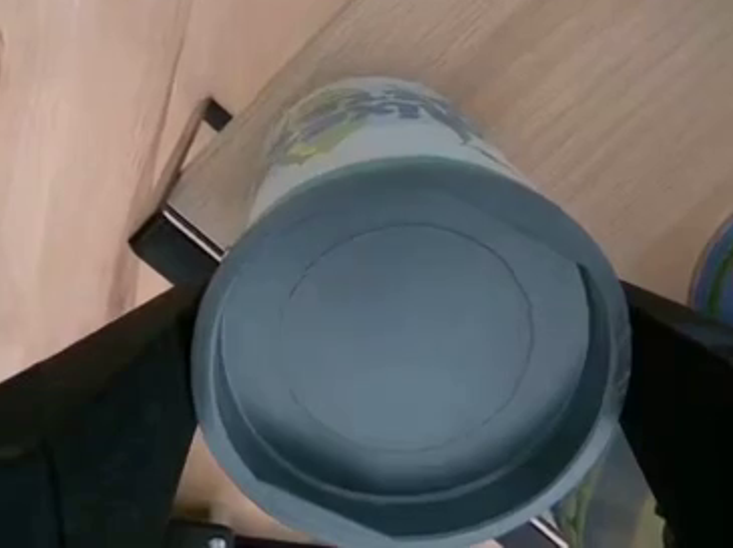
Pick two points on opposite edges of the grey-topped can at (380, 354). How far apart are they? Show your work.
Actual size ≈ 6.1 cm
Edge pixels: (247, 495), (537, 189)
Size in the image = sqrt((537 - 247)^2 + (495 - 189)^2) = 422 px
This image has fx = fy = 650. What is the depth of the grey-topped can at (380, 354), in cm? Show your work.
Distance = focal length * actual size / size in the image = 650 * 6.1 / 422 = 9.4 cm
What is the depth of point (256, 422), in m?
0.101
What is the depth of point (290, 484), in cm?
10.0
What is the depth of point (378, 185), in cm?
8.7
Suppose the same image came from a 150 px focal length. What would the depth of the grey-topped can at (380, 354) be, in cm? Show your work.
Distance = focal length * actual size / size in the image = 150 * 6.1 / 422 = 2.2 cm
